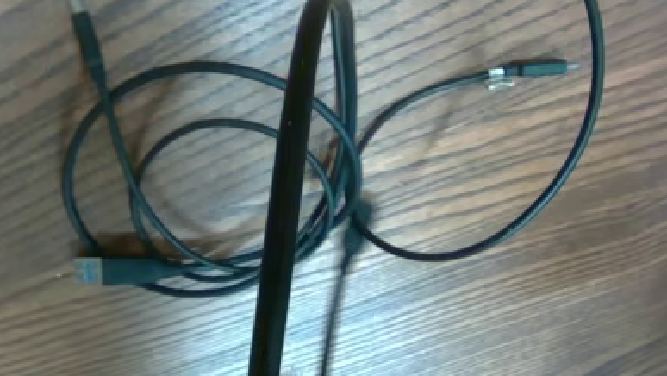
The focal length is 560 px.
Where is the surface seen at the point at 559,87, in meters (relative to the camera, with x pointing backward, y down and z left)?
(-0.287, -0.048, -0.107)

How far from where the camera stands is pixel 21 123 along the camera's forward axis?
228mm

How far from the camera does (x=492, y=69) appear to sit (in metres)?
0.28

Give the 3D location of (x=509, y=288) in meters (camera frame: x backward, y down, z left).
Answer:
(-0.314, 0.055, -0.094)

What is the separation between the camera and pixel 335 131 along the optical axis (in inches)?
10.40

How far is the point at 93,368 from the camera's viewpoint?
10.53 inches

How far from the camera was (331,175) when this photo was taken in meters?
0.27

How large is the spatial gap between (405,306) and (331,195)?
0.08 meters

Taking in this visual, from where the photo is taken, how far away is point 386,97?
266mm

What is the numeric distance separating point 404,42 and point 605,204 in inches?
5.66

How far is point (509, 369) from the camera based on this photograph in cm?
33.1

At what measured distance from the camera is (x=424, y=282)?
30.0 centimetres

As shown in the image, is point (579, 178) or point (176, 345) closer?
point (176, 345)

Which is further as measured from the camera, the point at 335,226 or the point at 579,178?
the point at 579,178

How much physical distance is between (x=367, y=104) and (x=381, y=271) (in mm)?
86

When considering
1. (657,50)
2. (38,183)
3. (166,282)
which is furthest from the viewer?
(657,50)

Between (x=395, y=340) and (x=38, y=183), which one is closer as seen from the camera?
(x=38, y=183)

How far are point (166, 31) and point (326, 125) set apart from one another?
0.268ft

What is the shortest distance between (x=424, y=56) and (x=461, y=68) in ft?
0.06

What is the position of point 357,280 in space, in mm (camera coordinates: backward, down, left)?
(-290, 48, -12)

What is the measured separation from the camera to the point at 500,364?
329mm

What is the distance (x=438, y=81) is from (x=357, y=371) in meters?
0.16

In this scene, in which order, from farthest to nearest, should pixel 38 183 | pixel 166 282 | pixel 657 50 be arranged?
1. pixel 657 50
2. pixel 166 282
3. pixel 38 183
